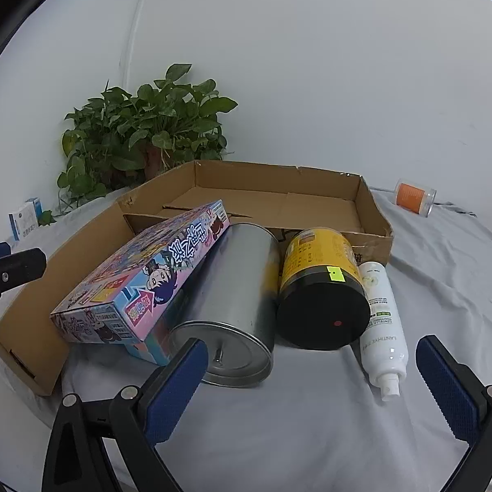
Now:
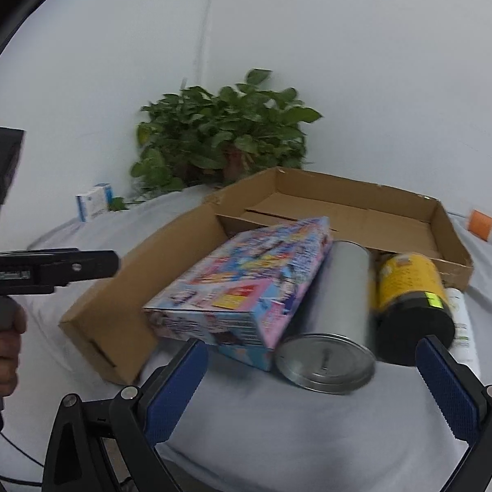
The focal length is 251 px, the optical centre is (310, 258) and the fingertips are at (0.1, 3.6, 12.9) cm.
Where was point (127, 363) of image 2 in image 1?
[44, 373]
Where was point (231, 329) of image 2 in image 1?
[105, 323]
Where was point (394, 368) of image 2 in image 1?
[302, 353]
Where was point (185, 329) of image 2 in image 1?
[79, 330]
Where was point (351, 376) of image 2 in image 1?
[251, 367]
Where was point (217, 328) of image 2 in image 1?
[96, 324]
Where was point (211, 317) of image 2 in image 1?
[89, 312]
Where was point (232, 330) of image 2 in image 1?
[106, 324]
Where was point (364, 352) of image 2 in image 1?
[250, 339]
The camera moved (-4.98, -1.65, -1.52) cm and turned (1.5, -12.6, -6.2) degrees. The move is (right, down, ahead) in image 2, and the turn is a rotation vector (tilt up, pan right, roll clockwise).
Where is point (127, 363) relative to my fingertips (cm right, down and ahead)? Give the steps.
In image 1: (44, 373)
Lens distortion: too large to triangulate
Depth: about 15.6 cm
Right of the camera: about -15.5 cm
Down from the camera: about 8.9 cm
From the fingertips = (right, down, depth) - fingertips = (-15.5, 8.9, 15.6) - (0.1, 3.6, 12.9) = (-15.6, 5.3, 2.7) cm
Between the fingers? no
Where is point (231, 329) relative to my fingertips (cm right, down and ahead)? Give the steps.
In image 1: (105, 323)
Lens distortion: too large to triangulate
Depth: about 14.5 cm
Right of the camera: about -4.9 cm
Down from the camera: about 4.4 cm
From the fingertips = (right, down, depth) - fingertips = (-4.9, 4.4, 14.5) - (0.1, 3.6, 12.9) = (-5.0, 0.8, 1.6) cm
Between the fingers? maybe
